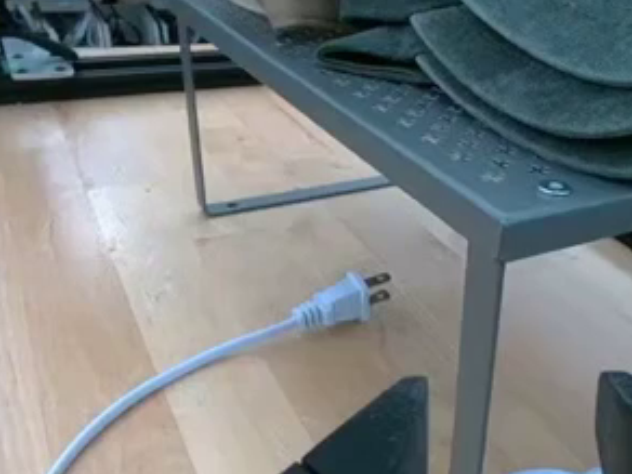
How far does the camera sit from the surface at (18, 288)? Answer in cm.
40.7 cm.
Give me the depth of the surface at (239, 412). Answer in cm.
31.0 cm.
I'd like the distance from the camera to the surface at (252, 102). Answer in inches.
28.1 in.
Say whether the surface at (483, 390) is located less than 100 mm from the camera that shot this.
No.
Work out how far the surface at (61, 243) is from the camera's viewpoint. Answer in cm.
45.2 cm.
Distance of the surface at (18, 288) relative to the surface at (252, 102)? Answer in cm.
35.9 cm.
